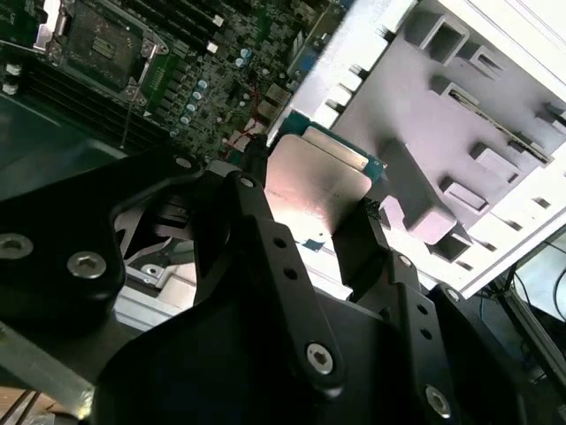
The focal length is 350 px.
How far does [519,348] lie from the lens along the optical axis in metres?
1.889

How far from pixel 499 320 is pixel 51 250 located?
6.941 feet

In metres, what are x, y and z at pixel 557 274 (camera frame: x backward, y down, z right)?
(-1.389, 0.253, 1.106)

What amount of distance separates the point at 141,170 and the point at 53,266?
40 mm

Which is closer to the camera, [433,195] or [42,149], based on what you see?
[433,195]

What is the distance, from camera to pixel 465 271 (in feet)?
1.563

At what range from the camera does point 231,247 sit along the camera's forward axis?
3.59 inches

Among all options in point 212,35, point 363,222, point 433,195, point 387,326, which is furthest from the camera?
point 212,35

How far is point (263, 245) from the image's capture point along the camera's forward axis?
0.081m

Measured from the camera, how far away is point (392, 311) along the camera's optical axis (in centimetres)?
9.2

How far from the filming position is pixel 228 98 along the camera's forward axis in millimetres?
336

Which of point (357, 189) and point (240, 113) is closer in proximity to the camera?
point (357, 189)

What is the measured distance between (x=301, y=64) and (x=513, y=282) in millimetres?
1301

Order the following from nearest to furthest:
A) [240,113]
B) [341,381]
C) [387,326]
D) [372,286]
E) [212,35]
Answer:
[341,381], [387,326], [372,286], [212,35], [240,113]

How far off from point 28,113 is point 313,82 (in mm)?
309

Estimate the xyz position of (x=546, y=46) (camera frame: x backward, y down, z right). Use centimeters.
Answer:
(-32.1, -15.2, 24.5)

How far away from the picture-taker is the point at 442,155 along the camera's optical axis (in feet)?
1.241

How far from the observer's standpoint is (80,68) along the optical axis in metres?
0.325

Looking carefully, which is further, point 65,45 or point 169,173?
point 65,45

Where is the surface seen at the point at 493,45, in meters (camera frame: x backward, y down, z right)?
(-0.320, -0.153, 0.196)

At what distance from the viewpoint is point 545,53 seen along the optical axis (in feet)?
1.065

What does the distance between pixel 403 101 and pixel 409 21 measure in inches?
2.81

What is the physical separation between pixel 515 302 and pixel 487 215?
950 mm
